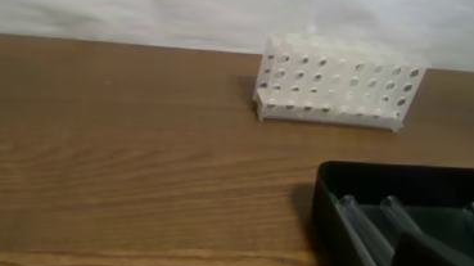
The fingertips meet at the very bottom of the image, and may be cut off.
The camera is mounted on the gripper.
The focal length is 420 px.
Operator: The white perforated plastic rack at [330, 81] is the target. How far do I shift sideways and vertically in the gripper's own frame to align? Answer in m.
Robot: right: 0.155, then down: 0.118
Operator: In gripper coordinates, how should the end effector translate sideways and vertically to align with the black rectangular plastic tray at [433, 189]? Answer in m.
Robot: right: 0.218, then down: 0.165
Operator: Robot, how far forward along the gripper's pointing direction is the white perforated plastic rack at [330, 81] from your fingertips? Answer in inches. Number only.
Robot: 14.8
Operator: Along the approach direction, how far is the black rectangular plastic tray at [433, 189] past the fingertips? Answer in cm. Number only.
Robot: 23.8
